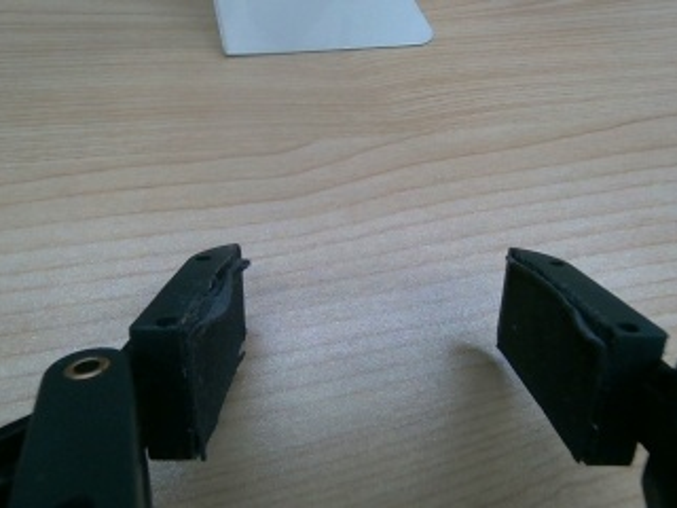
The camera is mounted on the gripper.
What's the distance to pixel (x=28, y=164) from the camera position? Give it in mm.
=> Around 129 millimeters.
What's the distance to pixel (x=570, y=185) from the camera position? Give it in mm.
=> Around 145 millimeters.
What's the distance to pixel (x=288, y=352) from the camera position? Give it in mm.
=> Around 106 millimeters.
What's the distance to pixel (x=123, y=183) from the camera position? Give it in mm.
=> Around 128 millimeters.
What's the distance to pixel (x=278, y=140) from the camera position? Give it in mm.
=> Around 144 millimeters.
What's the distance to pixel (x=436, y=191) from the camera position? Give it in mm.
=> Around 138 millimeters.
